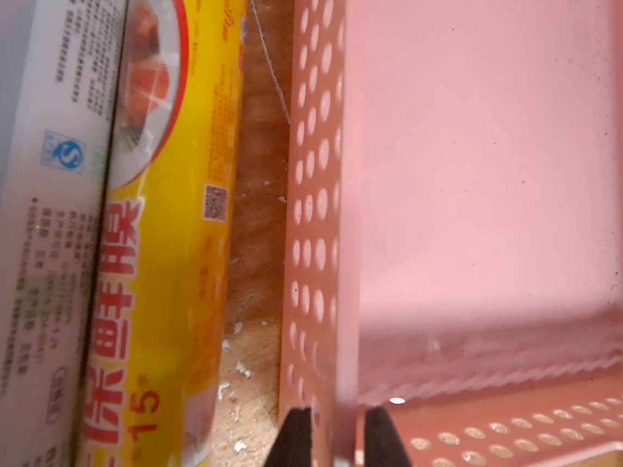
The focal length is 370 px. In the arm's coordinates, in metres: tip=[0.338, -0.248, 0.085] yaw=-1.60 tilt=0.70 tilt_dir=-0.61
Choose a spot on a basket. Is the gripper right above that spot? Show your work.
Basket: pixel (316, 155)
Going straight down, the gripper lands at: (331, 424)
Error right in the picture ≈ 0.003 m
Error up in the picture ≈ 0.071 m
Picture right, in the arm's axes = (cos(yaw), sin(yaw)) = (cos(-1.60), sin(-1.60)) = (-0.029, -1.000)
Picture up, in the arm's axes = (-sin(yaw), cos(yaw)) = (1.000, -0.029)
Move = error right × picture right + error up × picture up = 0.003 × (-0.029, -1.000) + 0.071 × (1.000, -0.029) = (0.071, -0.005) m
Goal = tip + move = (0.338, -0.248) + (0.071, -0.005) = (0.409, -0.253) m
Length of the move = √(0.071² + (-0.005)²) = 0.071 m
Lined up (within 0.02 m)? 0.071 ≥ 0.02, so no
